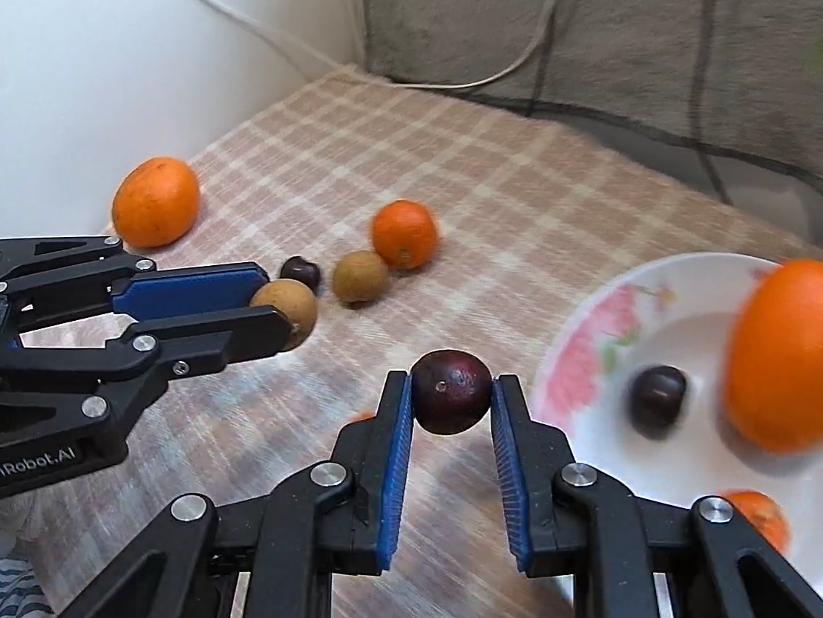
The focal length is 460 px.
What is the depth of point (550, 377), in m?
0.159
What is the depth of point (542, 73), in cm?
32.0
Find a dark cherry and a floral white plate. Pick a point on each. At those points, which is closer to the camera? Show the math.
Dark cherry: at (450, 380), depth ≈ 11.5 cm
Floral white plate: at (582, 397), depth ≈ 16.1 cm
Depths: 11.5 < 16.1
Closer: dark cherry
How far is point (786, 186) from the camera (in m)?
0.242
